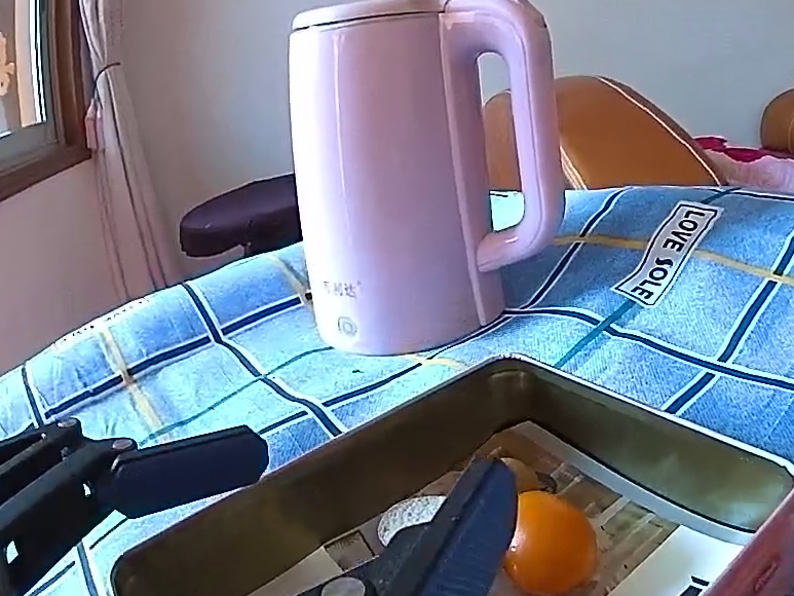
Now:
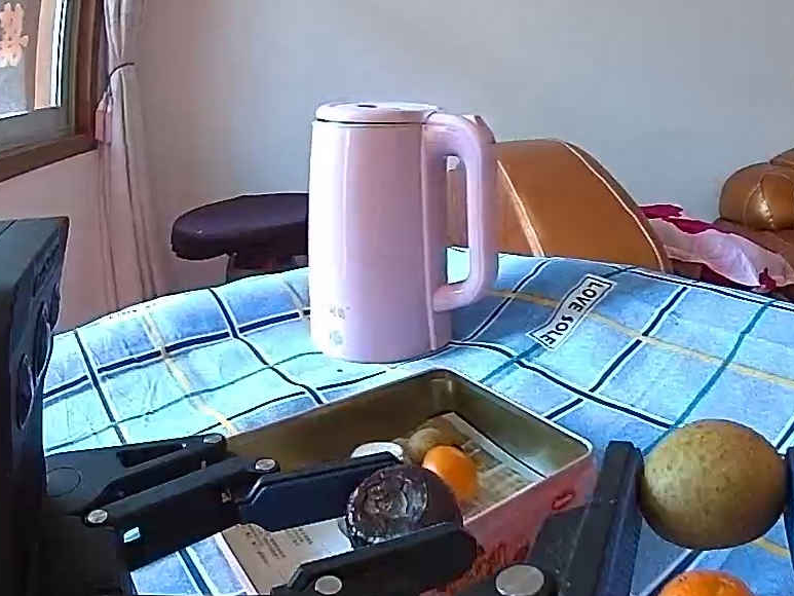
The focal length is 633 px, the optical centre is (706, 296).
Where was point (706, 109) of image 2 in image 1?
[736, 35]
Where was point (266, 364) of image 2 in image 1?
[256, 375]
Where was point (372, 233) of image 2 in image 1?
[381, 173]
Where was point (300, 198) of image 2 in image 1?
hidden
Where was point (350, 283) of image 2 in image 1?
[358, 244]
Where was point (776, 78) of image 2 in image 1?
out of view
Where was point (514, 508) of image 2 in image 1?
out of view
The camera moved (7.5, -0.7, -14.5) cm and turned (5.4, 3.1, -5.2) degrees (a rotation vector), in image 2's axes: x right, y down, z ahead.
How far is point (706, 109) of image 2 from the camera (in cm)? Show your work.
Match in image 1: (736, 35)
Lens distortion: too large to triangulate
Depth by eye ~ 264.6 cm
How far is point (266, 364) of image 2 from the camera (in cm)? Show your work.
Match in image 1: (256, 375)
Lens distortion: too large to triangulate
Depth by eye ~ 44.4 cm
